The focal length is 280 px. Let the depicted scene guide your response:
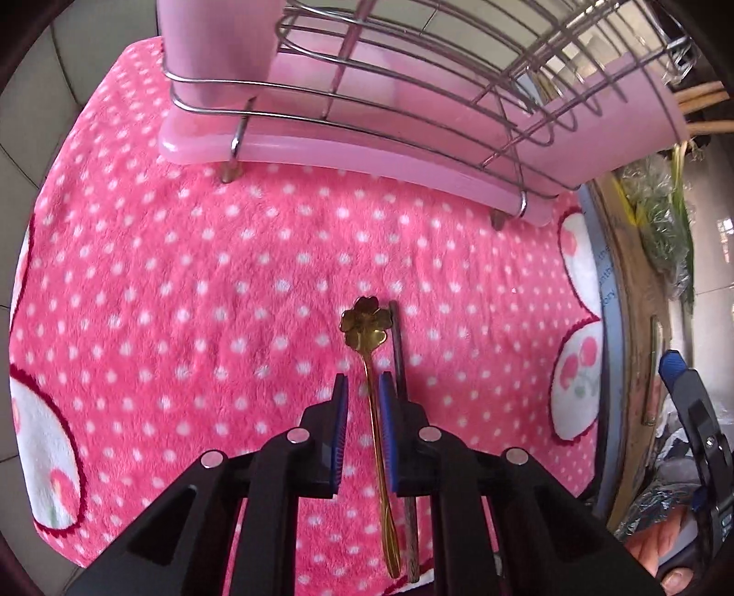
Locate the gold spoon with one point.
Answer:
(372,390)

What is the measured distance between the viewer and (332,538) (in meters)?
0.121

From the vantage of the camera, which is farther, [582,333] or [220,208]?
[582,333]

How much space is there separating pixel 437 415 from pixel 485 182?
143 mm

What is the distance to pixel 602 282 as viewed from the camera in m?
0.283

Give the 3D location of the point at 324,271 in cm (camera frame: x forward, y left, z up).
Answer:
(14.5, 2.1, 2.0)

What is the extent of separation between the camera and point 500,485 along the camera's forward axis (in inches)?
2.46

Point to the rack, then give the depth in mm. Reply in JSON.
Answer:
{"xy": [348, 156], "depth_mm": 124}

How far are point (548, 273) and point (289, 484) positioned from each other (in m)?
0.245

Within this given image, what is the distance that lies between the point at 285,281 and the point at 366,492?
0.399 ft

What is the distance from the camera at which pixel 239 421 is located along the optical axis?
11.9cm

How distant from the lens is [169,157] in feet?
0.327

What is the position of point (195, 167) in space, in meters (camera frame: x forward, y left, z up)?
(0.127, 0.098, 0.083)

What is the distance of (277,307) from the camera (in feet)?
0.439

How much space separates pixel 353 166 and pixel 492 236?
0.121 m

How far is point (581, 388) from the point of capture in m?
0.208

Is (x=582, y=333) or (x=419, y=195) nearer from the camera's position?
(x=419, y=195)

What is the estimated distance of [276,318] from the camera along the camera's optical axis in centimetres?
13.3

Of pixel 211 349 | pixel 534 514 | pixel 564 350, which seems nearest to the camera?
pixel 534 514
